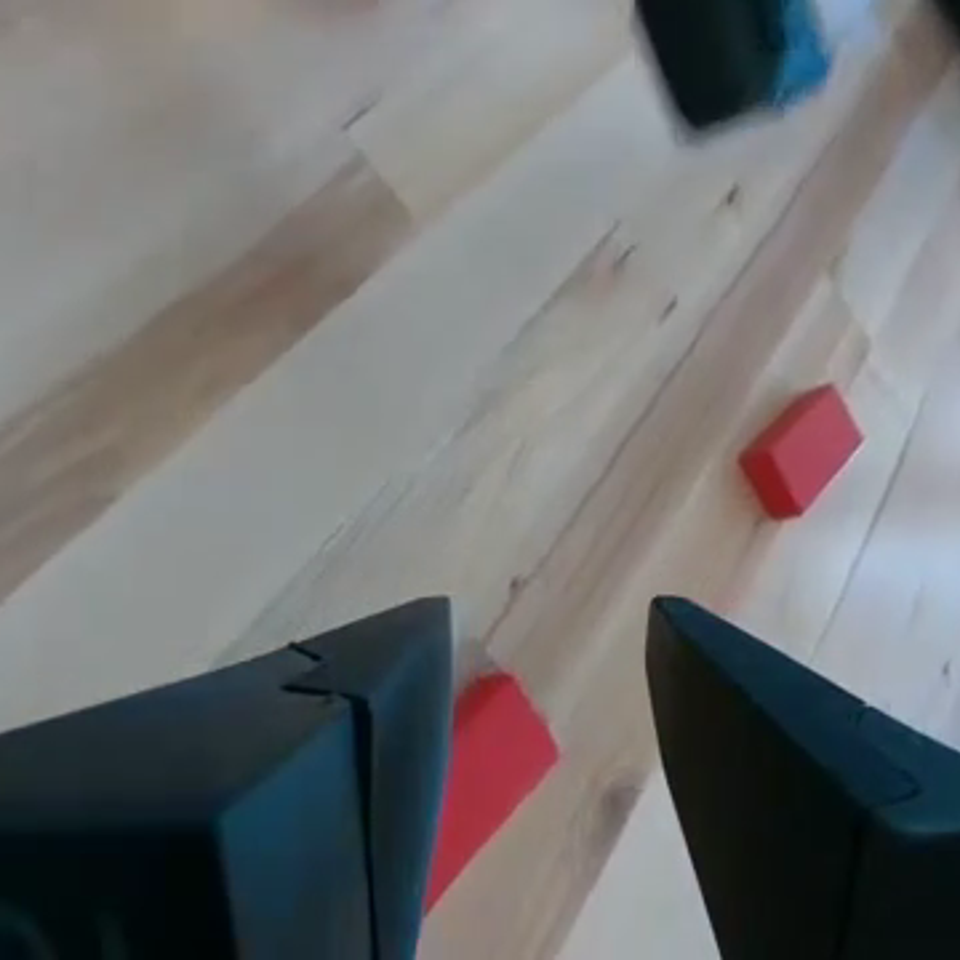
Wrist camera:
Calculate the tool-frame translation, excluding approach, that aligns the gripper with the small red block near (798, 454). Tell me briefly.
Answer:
Go 117 millimeters right and 47 millimeters down.
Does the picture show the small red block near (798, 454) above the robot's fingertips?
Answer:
Yes.
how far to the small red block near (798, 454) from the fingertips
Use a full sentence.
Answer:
Distance from the claw tips to the small red block near (798, 454) is estimated at 259 millimeters.
